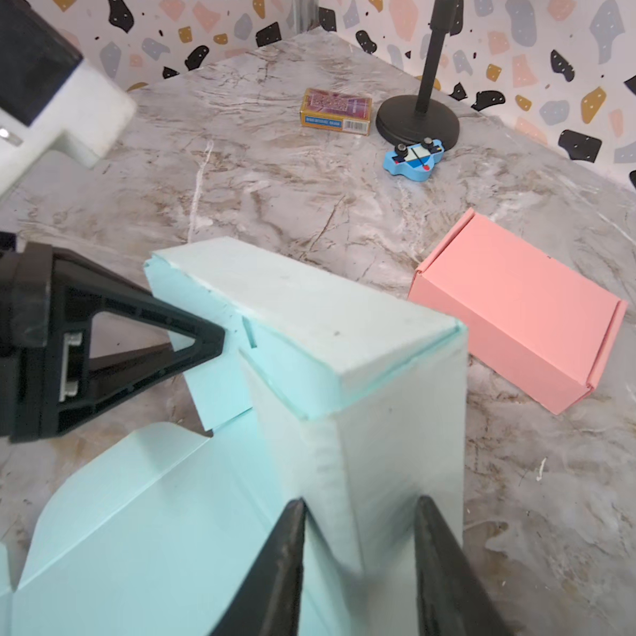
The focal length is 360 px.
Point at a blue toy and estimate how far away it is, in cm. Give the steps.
Position in the image: (412, 162)
Edge pixels: (393, 150), (436, 163)
Span in the image = sqrt((436 - 393)^2 + (163 - 150)^2) = 45 px
Real span: about 5.3 cm
Distance from the camera = focal length * real span / span in the image = 360 * 5.3 / 45 = 42.4 cm
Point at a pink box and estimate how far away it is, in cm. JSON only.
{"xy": [541, 318], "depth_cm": 28.4}
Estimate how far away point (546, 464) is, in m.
0.264
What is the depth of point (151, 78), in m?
0.549
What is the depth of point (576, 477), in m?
0.261
